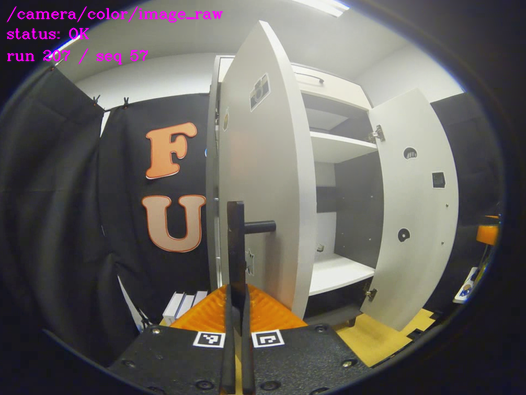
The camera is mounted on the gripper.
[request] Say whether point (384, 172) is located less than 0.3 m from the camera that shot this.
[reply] No.
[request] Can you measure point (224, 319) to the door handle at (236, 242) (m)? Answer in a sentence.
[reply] A string stretched from point (224, 319) to the door handle at (236, 242) would measure 0.057 m.
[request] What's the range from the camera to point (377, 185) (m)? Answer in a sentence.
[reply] Point (377, 185) lies at roughly 0.488 m from the camera.
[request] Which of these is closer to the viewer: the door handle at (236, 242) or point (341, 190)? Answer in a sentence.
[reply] Between the door handle at (236, 242) and point (341, 190), the one more in the foreground is the door handle at (236, 242).
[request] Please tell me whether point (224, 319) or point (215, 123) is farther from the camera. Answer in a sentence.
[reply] Of the pair point (224, 319) and point (215, 123), the one farther out is point (215, 123).
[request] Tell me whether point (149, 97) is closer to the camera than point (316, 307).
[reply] No.
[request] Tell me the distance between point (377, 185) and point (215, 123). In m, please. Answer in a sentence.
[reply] The distance of point (377, 185) from point (215, 123) is about 0.519 m.
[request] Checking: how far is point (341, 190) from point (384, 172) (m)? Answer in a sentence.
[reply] The Euclidean distance from point (341, 190) to point (384, 172) measures 0.266 m.
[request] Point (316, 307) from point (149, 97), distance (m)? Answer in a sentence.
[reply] The real-world distance between point (316, 307) and point (149, 97) is approximately 1.540 m.
